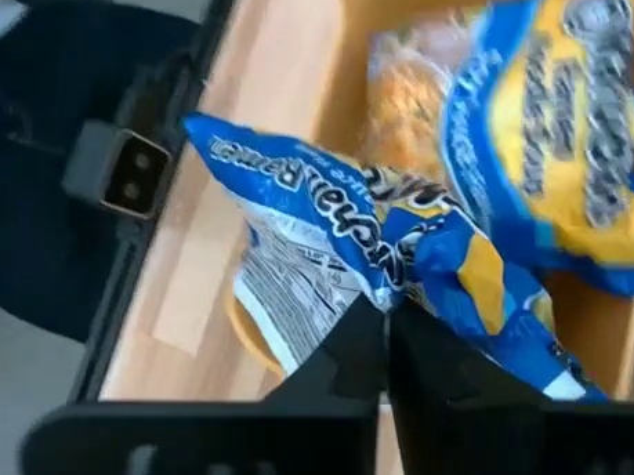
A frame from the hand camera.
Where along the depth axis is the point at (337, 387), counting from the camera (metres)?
around 0.06 m
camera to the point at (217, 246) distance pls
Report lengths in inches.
around 10 in
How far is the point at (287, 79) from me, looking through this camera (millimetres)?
around 270 mm
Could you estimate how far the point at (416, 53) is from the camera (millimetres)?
around 178 mm
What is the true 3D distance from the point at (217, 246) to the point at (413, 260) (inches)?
around 7 in
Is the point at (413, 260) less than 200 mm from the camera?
yep
